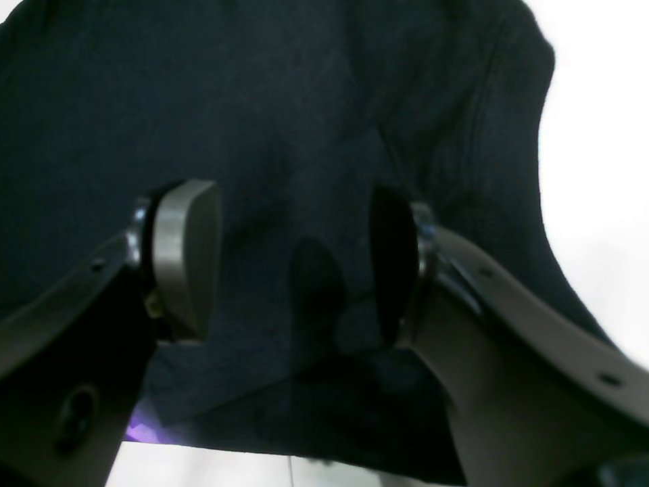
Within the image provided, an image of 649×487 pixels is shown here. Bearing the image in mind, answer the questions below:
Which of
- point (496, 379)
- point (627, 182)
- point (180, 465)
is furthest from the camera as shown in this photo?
point (180, 465)

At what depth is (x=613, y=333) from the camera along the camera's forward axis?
0.517ft

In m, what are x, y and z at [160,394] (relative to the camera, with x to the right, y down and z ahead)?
(-0.099, 0.091, 0.214)

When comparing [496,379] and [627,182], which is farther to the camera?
[627,182]

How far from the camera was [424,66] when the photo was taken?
0.582ft

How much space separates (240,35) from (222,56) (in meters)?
0.016

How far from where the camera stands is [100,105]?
0.243 metres

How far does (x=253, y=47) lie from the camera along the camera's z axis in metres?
0.206

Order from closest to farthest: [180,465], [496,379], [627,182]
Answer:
[496,379], [627,182], [180,465]

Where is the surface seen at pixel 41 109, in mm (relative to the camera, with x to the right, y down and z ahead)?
(-215, -102, 262)

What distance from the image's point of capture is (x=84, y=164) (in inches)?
9.71

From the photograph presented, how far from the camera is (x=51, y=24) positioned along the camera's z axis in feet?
0.856

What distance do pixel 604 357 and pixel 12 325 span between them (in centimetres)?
9.6

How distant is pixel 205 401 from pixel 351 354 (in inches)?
3.64

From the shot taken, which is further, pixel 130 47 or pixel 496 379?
pixel 130 47

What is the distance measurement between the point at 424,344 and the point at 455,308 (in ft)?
0.057

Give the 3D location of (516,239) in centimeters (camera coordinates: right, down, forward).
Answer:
(8.1, -0.2, 16.5)

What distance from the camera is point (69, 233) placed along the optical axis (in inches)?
9.84

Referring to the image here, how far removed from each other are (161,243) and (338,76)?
0.147 m

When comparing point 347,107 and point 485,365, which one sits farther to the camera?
point 347,107

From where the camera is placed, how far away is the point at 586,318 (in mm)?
156

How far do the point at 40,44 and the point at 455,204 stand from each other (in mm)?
321

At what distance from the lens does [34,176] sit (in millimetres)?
263
